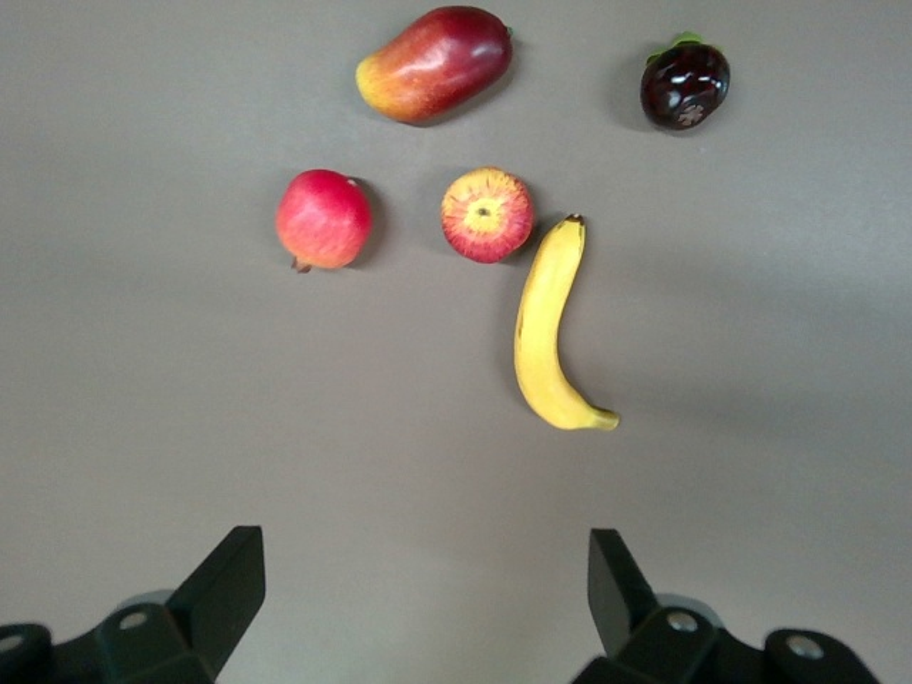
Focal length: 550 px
**What side-to-side motion aligns the claw with the banana at <552, 398>? Tell me briefly.**
It comes to 8.9 cm right.

**To center the apple at <486, 207> on the gripper's axis, what sideways and vertical motion is required? Tell me briefly.**
Shift 2.9 cm right and 14.5 cm up.

**By how much should the gripper move forward to bring its tips level with the apple at <486, 207>? Tell me briefly.**
Looks like 26.3 cm.

